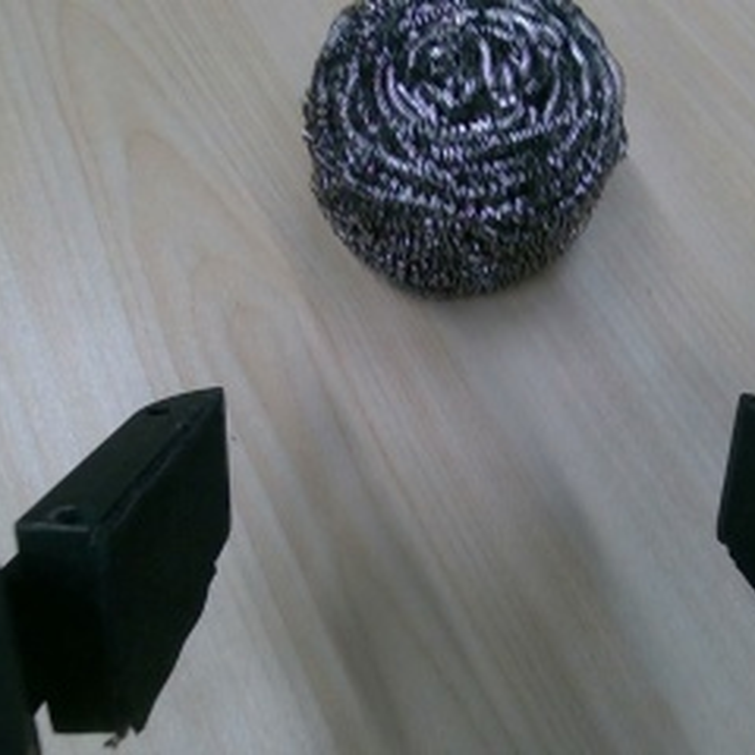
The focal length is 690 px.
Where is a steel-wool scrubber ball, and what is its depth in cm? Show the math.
Pixel: (467, 133)
Opposite edges: (309, 149), (624, 149)
Span in the image = 624 - 309 = 315 px
Actual span ≈ 5.5 cm
Depth = focal length × actual span / span in the image = 690 × 5.5 / 315 = 12.0 cm
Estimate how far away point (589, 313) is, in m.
0.146
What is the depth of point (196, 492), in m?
0.083
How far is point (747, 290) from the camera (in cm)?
14.7
